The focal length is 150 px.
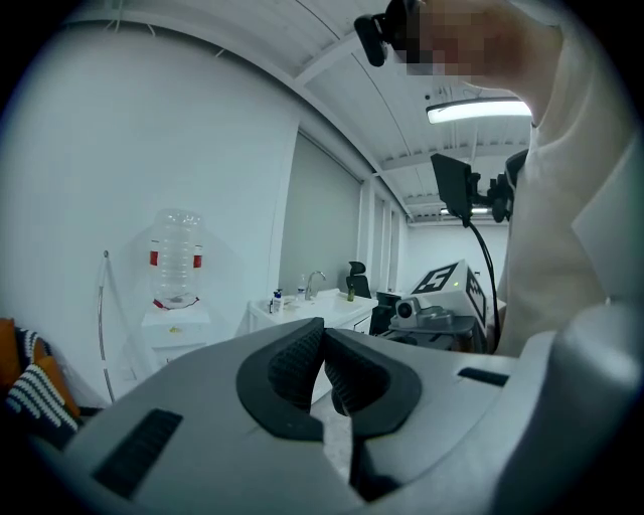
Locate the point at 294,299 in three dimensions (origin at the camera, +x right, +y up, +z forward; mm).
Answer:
(-232, -375, 1230)

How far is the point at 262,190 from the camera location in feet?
3.385

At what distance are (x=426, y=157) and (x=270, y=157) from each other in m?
2.340

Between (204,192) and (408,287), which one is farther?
(408,287)

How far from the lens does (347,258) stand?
2233 millimetres

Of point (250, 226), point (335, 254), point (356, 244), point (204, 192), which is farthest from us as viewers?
point (356, 244)

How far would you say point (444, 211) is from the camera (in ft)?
10.746

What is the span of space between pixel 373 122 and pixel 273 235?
6.278 feet

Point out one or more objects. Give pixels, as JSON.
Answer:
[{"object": "dispenser", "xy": [176, 327]}]

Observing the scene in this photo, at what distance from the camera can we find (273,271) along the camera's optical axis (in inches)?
44.76

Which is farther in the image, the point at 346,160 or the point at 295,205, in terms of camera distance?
the point at 346,160

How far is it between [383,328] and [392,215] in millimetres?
3209

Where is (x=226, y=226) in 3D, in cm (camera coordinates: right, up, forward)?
(-60.2, 17.5, 86.6)

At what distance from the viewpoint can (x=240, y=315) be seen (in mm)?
939

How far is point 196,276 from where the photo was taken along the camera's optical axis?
0.598 m

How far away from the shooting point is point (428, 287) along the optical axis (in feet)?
0.547

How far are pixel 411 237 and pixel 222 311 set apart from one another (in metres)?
5.382

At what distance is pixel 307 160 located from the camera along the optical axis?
153.7 centimetres
